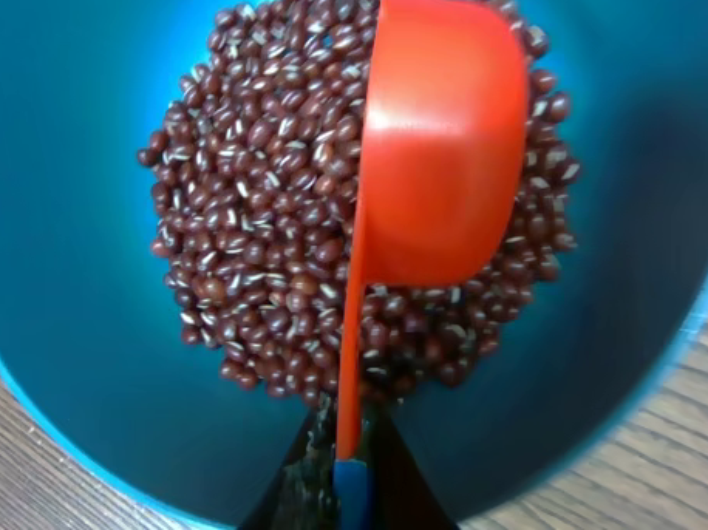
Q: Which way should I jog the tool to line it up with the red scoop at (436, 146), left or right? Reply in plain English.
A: The lateral correction needed for the red scoop at (436, 146) is to the right.
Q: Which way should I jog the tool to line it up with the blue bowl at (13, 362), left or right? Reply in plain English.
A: The lateral correction needed for the blue bowl at (13, 362) is to the left.
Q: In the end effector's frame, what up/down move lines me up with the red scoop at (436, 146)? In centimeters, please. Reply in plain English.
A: For the arm to point straight at the red scoop at (436, 146), its up/down shift in the gripper's frame is 5.1 cm up.
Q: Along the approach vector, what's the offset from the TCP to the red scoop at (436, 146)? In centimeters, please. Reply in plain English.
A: The red scoop at (436, 146) lies ahead of the gripper tips, along the gripper axis, by 1.4 cm.
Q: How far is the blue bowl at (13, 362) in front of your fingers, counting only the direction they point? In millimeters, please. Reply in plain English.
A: Along the tool axis, the blue bowl at (13, 362) sits beyond the tool tip by 18 mm.
